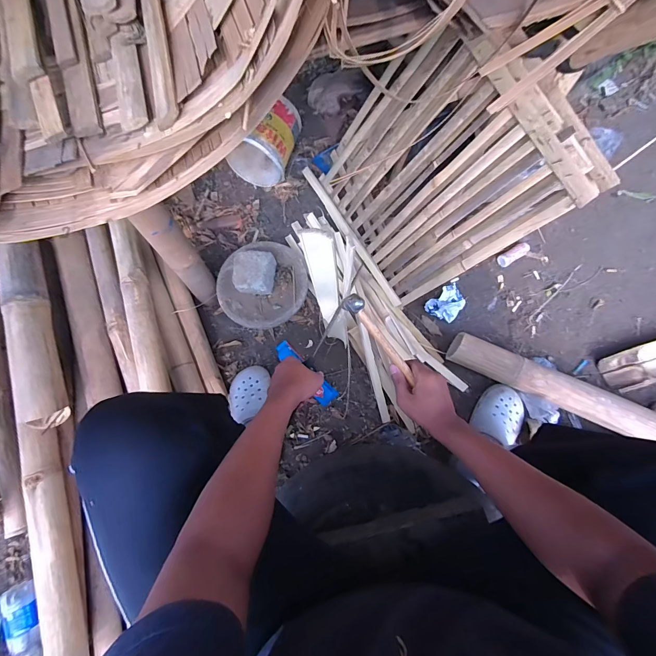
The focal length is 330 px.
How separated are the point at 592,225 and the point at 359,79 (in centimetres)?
80.4

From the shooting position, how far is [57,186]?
32.2cm

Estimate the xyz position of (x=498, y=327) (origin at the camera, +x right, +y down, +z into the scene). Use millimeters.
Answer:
(472, -1, 927)

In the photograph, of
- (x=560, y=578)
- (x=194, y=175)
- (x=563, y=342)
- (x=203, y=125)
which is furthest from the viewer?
(x=563, y=342)

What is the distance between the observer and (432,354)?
0.890 metres

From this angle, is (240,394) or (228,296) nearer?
(240,394)

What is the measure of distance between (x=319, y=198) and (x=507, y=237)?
555 mm

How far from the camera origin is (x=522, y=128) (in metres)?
0.616

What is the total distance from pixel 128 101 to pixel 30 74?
0.320ft

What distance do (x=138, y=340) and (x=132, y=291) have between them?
118 millimetres

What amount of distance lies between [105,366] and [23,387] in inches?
5.53

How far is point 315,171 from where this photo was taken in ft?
3.424

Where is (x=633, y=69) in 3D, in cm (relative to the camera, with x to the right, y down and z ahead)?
(96.6, -81.8, 106.7)

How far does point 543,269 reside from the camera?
958 mm

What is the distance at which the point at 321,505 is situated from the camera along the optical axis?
2.118ft

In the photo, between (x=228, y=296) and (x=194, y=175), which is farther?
(x=228, y=296)

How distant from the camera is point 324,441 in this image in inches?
33.82

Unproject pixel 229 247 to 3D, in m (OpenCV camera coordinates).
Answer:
(-0.298, -0.243, 1.010)

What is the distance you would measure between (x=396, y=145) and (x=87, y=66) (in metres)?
0.663

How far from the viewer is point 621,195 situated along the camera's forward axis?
3.247 ft

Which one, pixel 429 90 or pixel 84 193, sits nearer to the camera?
pixel 84 193

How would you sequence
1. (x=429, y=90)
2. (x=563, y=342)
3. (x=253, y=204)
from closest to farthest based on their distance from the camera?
1. (x=429, y=90)
2. (x=563, y=342)
3. (x=253, y=204)

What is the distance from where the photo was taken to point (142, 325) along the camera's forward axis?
29.64 inches
